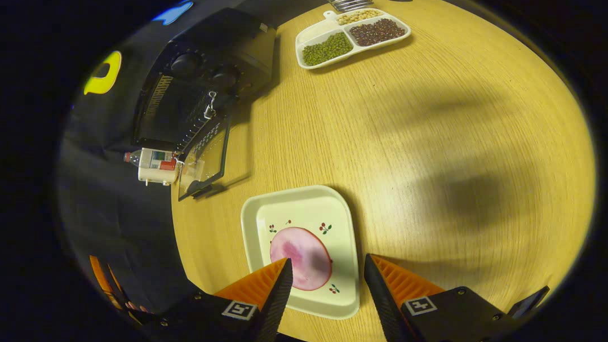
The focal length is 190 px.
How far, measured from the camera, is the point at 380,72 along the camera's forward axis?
0.16 m

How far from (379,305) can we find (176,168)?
660 mm

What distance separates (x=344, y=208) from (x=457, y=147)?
0.12 meters

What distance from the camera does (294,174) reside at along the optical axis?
0.666 feet

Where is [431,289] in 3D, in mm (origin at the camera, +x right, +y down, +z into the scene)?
(72, 77, 62)

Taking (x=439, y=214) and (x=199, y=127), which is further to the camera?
(x=199, y=127)

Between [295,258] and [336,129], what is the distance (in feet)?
0.53

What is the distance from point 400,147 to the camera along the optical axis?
5.35 inches

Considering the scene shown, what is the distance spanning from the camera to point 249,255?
0.663ft

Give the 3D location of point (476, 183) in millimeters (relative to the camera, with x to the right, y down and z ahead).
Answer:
(132, 7, 90)

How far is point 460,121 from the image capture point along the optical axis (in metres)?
0.10

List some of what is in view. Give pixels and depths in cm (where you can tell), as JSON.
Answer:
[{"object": "oven", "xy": [198, 85]}, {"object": "square cream plate", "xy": [331, 204], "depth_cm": 16.5}]

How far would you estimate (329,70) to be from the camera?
19.9 cm

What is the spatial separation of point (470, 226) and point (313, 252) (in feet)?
0.48

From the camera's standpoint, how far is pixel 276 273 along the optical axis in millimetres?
109

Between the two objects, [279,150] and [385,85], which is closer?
[385,85]

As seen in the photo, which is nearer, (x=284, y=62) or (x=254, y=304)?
(x=254, y=304)

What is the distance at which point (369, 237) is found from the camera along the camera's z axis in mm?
139
